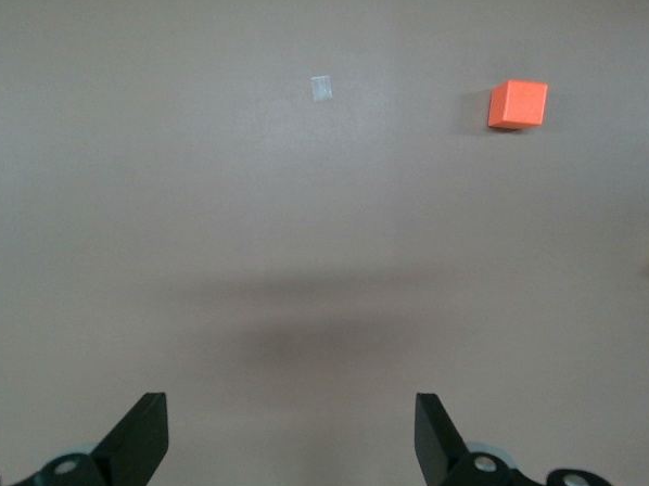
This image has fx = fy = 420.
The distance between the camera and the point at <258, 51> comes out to 53.4 centimetres.
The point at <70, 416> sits 60.1 centimetres from the camera.
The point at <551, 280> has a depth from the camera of 59.3 centimetres.
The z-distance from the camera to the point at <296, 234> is 57.2 centimetres.
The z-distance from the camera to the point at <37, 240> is 56.1 centimetres.
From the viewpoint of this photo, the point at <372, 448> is 62.4 centimetres away.
